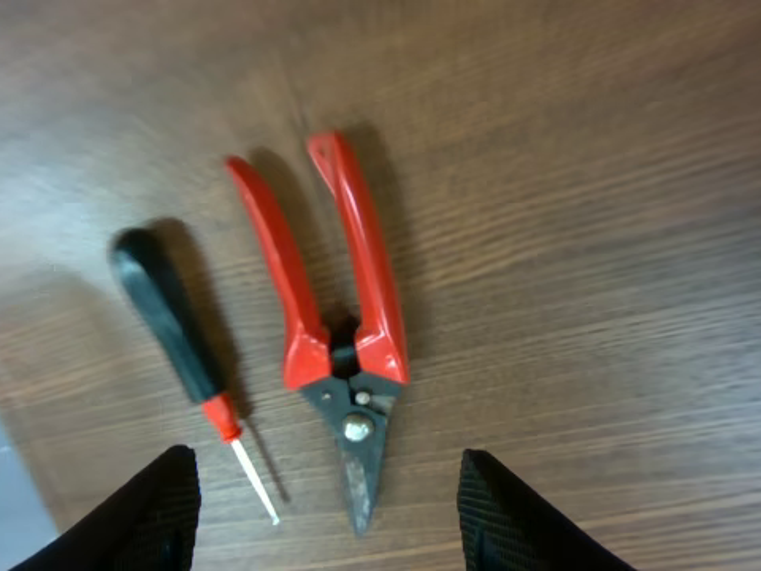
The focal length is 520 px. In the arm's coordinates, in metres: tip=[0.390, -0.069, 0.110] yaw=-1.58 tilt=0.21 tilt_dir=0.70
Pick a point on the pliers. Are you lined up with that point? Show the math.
Pliers: at (346, 375)
Spot straight below the gripper: (367, 305)
Error right in the image ≈ -0.009 m
Error up in the image ≈ -0.031 m
Image right, in the arm's axes = (cos(yaw), sin(yaw)) = (cos(-1.58), sin(-1.58)) = (-0.009, -1.000)
Image up, in the arm's axes = (-sin(yaw), cos(yaw)) = (1.000, -0.009)
Move = error right * image right + error up * image up = -0.009 * (-0.009, -1.000) + (-0.031) * (1.000, -0.009) = (-0.031, 0.009) m
Goal = tip + move = (0.390, -0.069) + (-0.031, 0.009) = (0.359, -0.060) m
Distance to move = sqrt((-0.031)^2 + 0.009^2) = 0.032 m
Lined up (within 0.02 m)? 0.032 >= 0.02, so no
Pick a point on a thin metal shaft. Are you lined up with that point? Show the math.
Thin metal shaft: at (237, 444)
Spot straight below the gripper: (367, 305)
Error right in the image ≈ -0.059 m
Error up in the image ≈ -0.076 m
Image right, in the arm's axes = (cos(yaw), sin(yaw)) = (cos(-1.58), sin(-1.58)) = (-0.009, -1.000)
Image up, in the arm's axes = (-sin(yaw), cos(yaw)) = (1.000, -0.009)
Move = error right * image right + error up * image up = -0.059 * (-0.009, -1.000) + (-0.076) * (1.000, -0.009) = (-0.075, 0.060) m
Goal = tip + move = (0.390, -0.069) + (-0.075, 0.060) = (0.315, -0.009) m
Distance to move = sqrt((-0.075)^2 + 0.060^2) = 0.096 m
Lined up (within 0.02 m)? 0.096 >= 0.02, so no
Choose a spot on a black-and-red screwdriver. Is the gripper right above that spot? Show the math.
Black-and-red screwdriver: at (141, 267)
Spot straight below the gripper: (367, 305)
Error right in the image ≈ -0.089 m
Error up in the image ≈ 0.011 m
Image right, in the arm's axes = (cos(yaw), sin(yaw)) = (cos(-1.58), sin(-1.58)) = (-0.009, -1.000)
Image up, in the arm's axes = (-sin(yaw), cos(yaw)) = (1.000, -0.009)
Move = error right * image right + error up * image up = -0.089 * (-0.009, -1.000) + 0.011 * (1.000, -0.009) = (0.012, 0.089) m
Goal = tip + move = (0.390, -0.069) + (0.012, 0.089) = (0.402, 0.020) m
Distance to move = sqrt(0.012^2 + 0.089^2) = 0.090 m
Lined up (within 0.02 m)? 0.090 >= 0.02, so no
